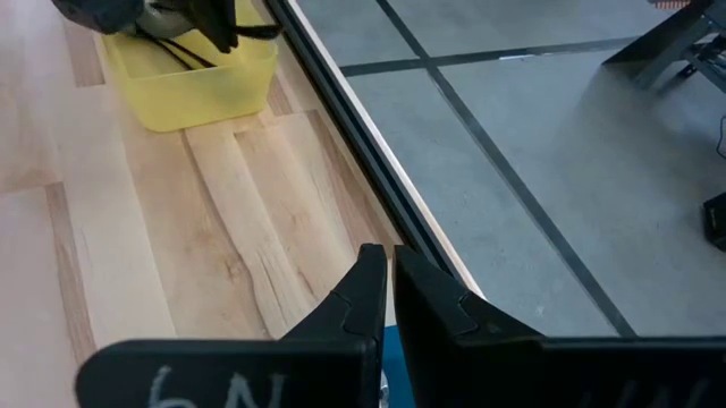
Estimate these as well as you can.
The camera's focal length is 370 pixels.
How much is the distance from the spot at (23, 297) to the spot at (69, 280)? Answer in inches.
Approx. 1.0in
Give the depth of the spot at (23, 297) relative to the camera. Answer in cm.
Approx. 23.0cm
